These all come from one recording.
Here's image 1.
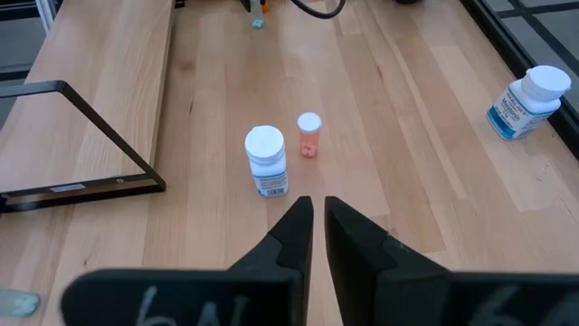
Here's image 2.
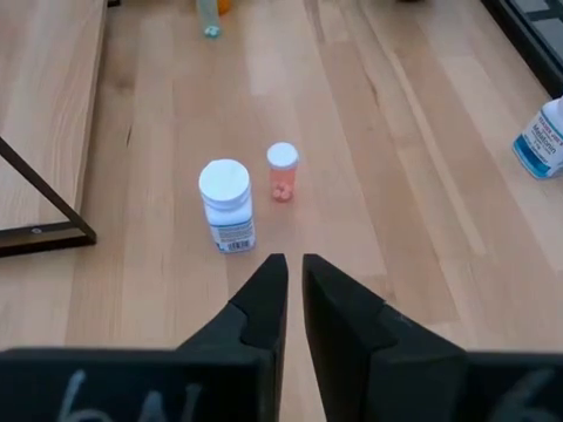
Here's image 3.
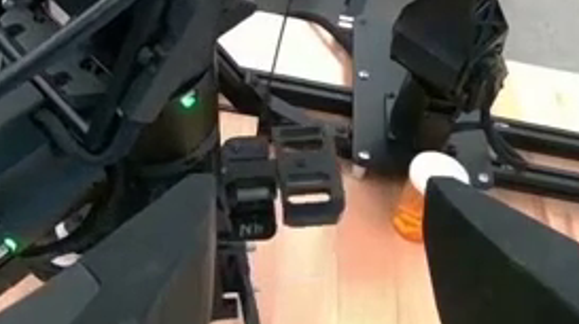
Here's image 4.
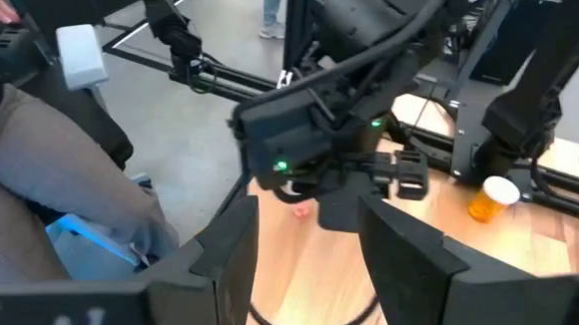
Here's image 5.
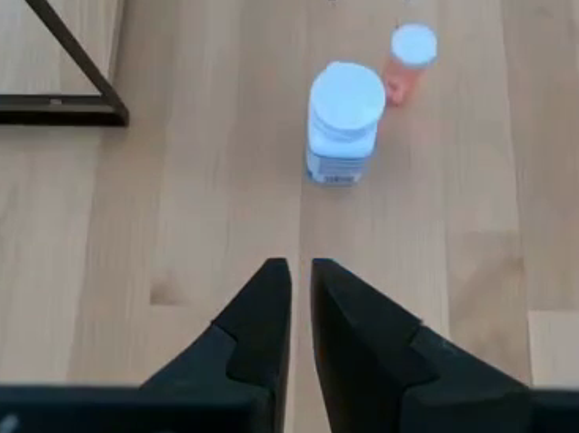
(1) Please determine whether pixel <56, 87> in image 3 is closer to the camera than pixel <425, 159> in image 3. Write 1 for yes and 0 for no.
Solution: 1
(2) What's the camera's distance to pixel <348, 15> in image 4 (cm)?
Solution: Along the camera's viewing axis, pixel <348, 15> in image 4 is 20.9 centimeters out.
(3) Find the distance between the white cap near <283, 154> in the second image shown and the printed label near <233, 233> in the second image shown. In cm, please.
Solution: Measured in 3D, the distance from the white cap near <283, 154> in the second image shown to the printed label near <233, 233> in the second image shown is 8.1 centimeters.
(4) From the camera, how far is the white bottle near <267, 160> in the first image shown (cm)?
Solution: Along the camera's viewing axis, the white bottle near <267, 160> in the first image shown is 28.4 centimeters out.
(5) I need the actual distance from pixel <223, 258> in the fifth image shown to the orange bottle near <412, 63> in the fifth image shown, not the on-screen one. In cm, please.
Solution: Pixel <223, 258> in the fifth image shown and the orange bottle near <412, 63> in the fifth image shown are 16.6 centimeters apart.
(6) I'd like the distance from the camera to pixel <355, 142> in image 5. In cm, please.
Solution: The depth of pixel <355, 142> in image 5 is 28.0 centimeters.
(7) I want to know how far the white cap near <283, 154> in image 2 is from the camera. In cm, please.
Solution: The camera depth at the white cap near <283, 154> in image 2 is 32.8 centimeters.
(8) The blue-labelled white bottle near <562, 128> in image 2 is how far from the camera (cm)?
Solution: In camera coordinates, the blue-labelled white bottle near <562, 128> in image 2 has a depth of 34.8 centimeters.
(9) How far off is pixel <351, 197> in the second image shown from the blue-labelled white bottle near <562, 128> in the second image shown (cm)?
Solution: The straight-line distance between the blue-labelled white bottle near <562, 128> in the second image shown and pixel <351, 197> in the second image shown is 19.2 centimeters.
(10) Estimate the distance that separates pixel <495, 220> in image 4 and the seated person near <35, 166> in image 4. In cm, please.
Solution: Between pixel <495, 220> in image 4 and the seated person near <35, 166> in image 4, the distance is 87.0 centimeters.
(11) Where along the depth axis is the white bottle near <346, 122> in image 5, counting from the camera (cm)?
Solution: In camera coordinates, the white bottle near <346, 122> in image 5 has a depth of 26.6 centimeters.
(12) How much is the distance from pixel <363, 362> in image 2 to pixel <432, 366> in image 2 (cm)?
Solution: Between pixel <363, 362> in image 2 and pixel <432, 366> in image 2, the distance is 2.1 centimeters.
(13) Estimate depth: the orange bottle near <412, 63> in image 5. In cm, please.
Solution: The camera is separated from the orange bottle near <412, 63> in image 5 by 29.7 centimeters.
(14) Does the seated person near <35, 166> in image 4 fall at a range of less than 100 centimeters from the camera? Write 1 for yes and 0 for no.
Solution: 1
